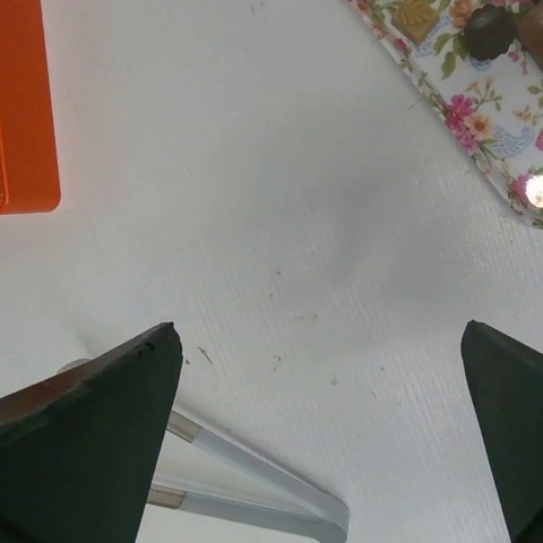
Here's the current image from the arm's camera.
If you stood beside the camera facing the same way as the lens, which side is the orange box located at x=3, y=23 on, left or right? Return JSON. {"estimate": "left"}
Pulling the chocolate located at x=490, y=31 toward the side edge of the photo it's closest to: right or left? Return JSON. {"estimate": "right"}
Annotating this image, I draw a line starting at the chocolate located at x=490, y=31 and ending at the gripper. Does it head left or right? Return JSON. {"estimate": "left"}
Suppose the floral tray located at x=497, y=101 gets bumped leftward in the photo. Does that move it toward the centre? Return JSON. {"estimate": "yes"}
